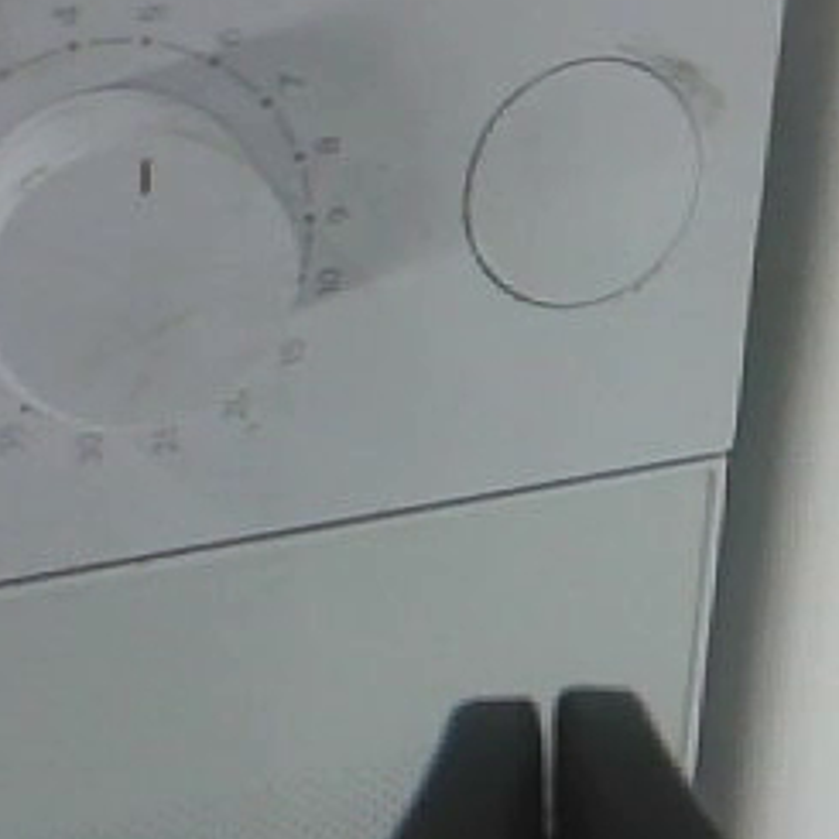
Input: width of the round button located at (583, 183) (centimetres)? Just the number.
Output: 3.4
